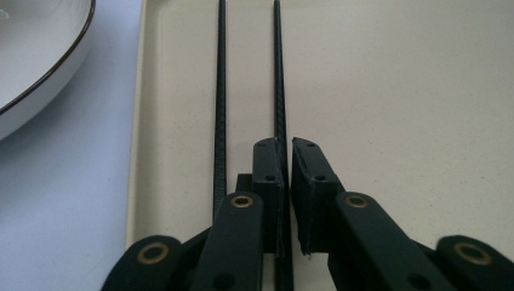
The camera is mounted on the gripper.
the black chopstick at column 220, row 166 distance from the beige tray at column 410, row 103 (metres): 0.110
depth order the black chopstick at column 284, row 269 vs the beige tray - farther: beige tray
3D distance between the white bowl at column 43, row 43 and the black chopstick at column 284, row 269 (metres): 0.173
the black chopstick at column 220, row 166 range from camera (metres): 0.116
